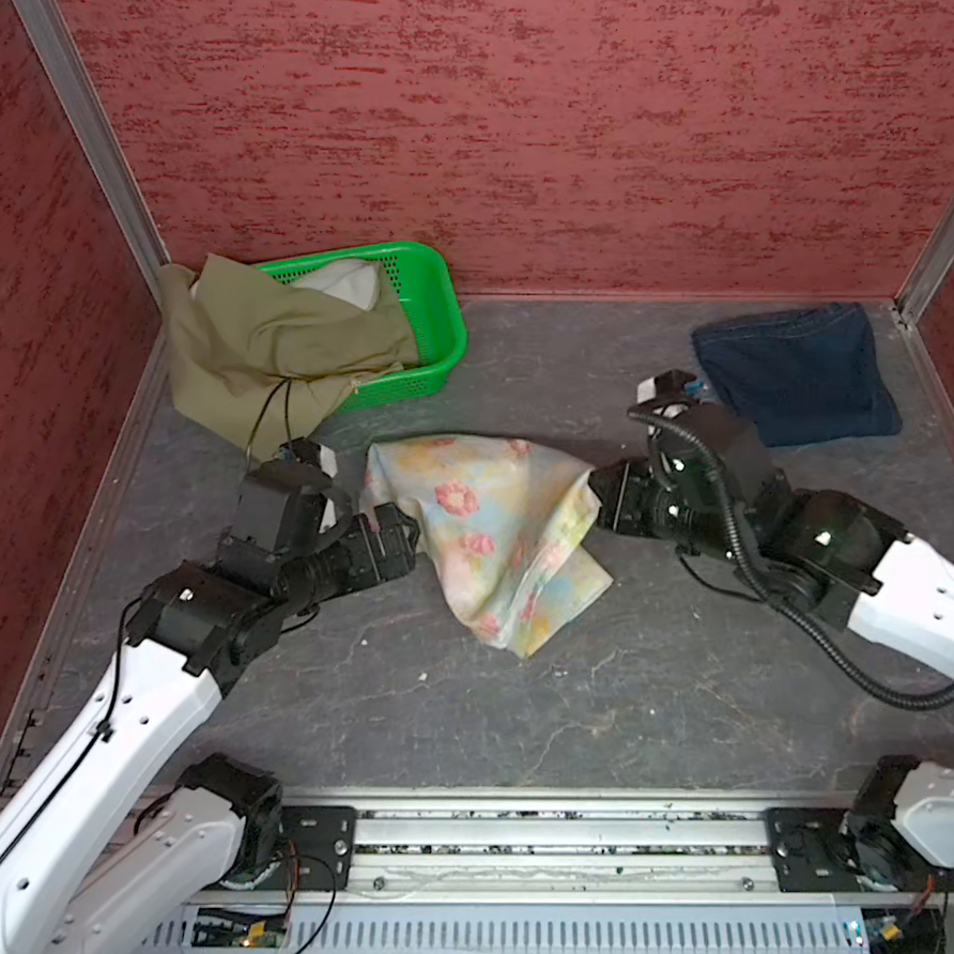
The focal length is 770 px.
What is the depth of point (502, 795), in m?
0.804
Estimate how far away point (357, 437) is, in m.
1.063
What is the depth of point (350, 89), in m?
0.986
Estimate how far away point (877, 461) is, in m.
1.058
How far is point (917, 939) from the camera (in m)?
0.719
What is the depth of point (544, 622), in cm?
89.2
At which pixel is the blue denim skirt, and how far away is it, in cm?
(784, 375), 112.5 cm
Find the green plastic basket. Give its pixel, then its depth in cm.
(428, 291), 118.6 cm
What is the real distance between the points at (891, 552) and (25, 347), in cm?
91.4
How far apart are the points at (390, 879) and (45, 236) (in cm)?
81.6
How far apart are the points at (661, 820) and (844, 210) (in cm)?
85.2
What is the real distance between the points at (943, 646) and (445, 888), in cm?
52.8
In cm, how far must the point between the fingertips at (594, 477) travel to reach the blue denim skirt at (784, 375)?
49.8
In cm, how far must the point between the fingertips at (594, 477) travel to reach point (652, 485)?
10.9
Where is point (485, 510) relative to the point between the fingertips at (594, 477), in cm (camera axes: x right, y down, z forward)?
-11.1, 5.8, 14.2
